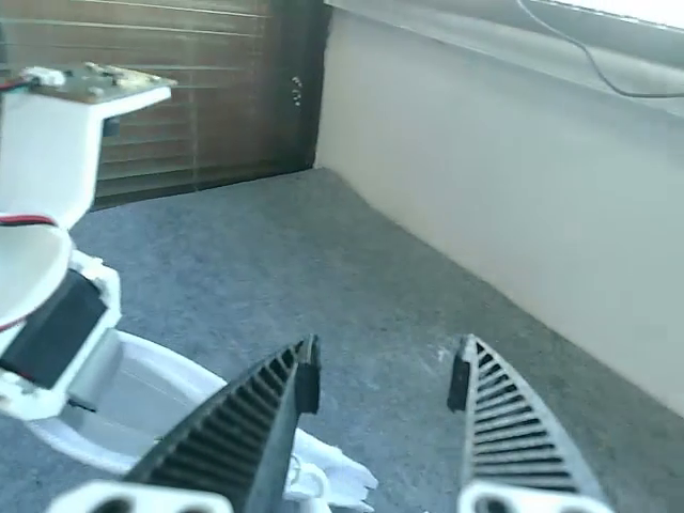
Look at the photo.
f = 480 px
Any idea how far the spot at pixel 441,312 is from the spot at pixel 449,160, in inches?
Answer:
7.6 in
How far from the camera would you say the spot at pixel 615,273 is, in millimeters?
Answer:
466 mm
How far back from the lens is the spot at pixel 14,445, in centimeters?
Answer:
34.2 cm
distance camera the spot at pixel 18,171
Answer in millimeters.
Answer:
162 mm
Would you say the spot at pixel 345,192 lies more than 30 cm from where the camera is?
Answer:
yep
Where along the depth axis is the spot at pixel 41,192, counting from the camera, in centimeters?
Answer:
16.1 cm
